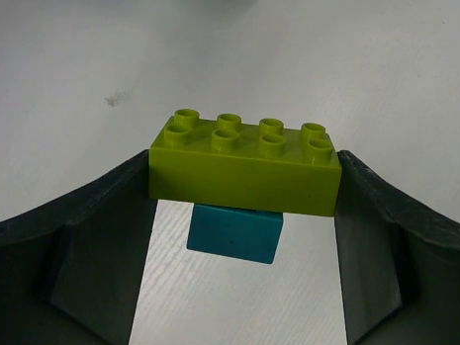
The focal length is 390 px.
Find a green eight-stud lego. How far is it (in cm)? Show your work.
Pixel: (239, 162)
Edges: (150, 152), (341, 172)
Apparent size = √((341 − 150)² + (172 − 152)²) = 192 px
Actual size ≈ 6.2 cm
Distance = focal length × actual size ÷ apparent size = 390 × 6.2 ÷ 192 = 12.6 cm
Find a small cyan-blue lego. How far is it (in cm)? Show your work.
Pixel: (233, 233)
Edges: (190, 225), (278, 239)
Apparent size = √((278 − 190)² + (239 − 225)²) = 89 px
Actual size ≈ 3.1 cm
Distance = focal length × actual size ÷ apparent size = 390 × 3.1 ÷ 89 = 13.6 cm
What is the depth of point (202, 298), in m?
0.307
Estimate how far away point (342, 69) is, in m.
0.340
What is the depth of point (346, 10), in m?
0.353
